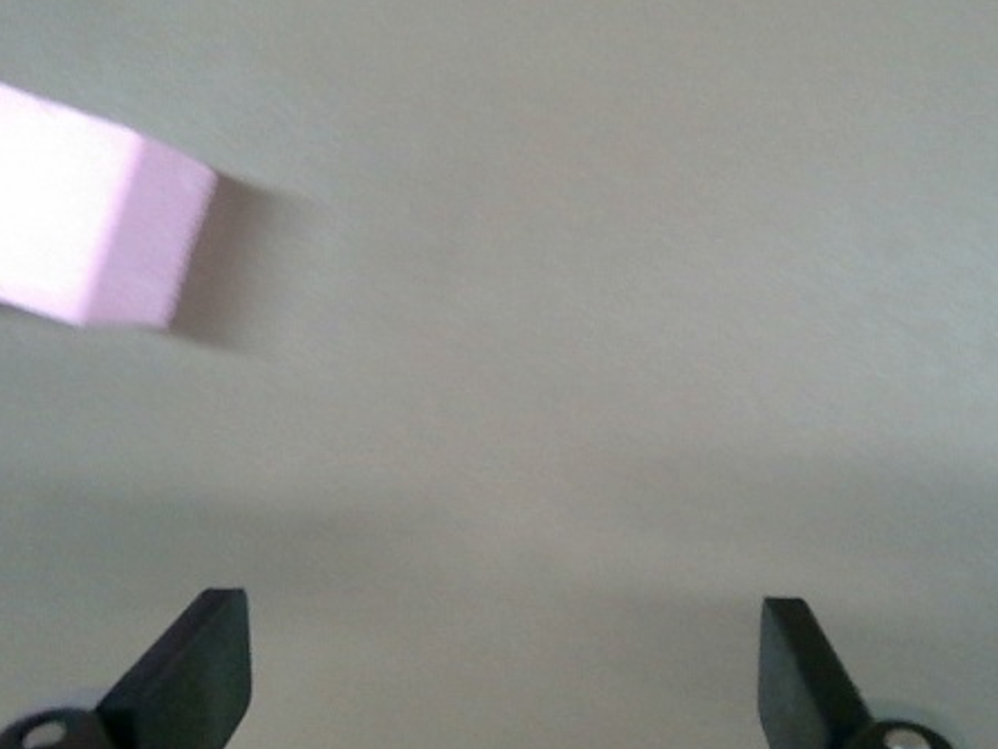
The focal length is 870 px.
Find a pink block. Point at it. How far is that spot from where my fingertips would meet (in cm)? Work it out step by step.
Where the fingertips would meet: pixel (506, 641), depth: about 16.4 cm
Pink block: pixel (32, 202), depth: about 25.3 cm
Forward = object depth - fingertip depth = 25.3 - 16.4 = 8.9 cm
Right of the fingertips: about -14.4 cm
Down from the fingertips: about -9.4 cm
Distance = sqrt(forward^2 + right^2 + down^2) = sqrt(8.9^2 + (-14.4)^2 + (-9.4)^2) = 19.4 cm
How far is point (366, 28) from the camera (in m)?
0.315
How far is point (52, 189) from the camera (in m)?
0.253
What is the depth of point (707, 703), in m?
0.316
